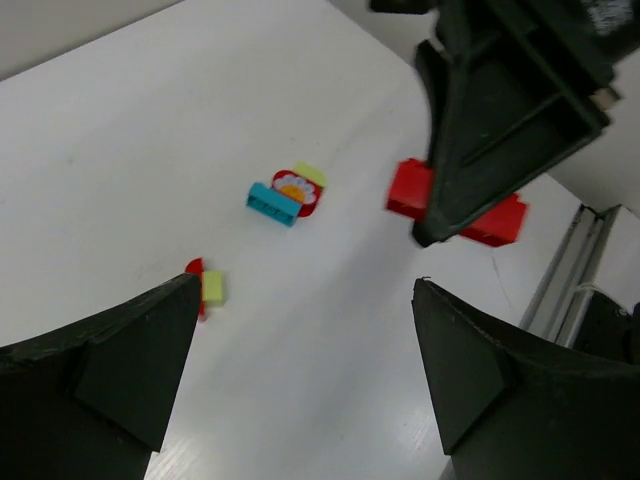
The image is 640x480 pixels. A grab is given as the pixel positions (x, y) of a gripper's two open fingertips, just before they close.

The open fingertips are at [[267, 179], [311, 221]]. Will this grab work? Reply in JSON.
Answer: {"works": true}

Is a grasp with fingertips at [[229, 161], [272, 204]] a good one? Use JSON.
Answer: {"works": false, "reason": "finger_hits_object"}

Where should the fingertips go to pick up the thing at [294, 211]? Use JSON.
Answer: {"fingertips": [[268, 177], [311, 222]]}

